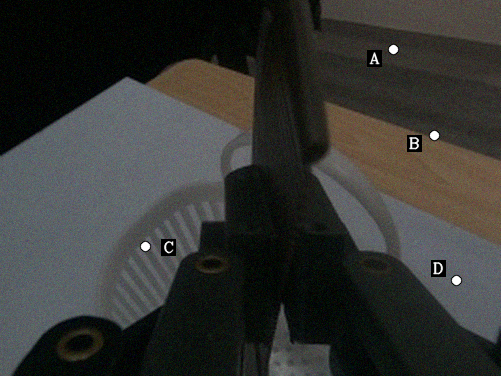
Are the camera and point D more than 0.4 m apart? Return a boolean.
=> False
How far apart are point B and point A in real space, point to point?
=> That's roughly 0.54 m.
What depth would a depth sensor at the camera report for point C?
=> 0.21 m, roughly.
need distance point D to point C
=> 0.19 m
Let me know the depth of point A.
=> 1.63 m or so.
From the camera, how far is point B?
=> It's roughly 1.26 m from the lens.
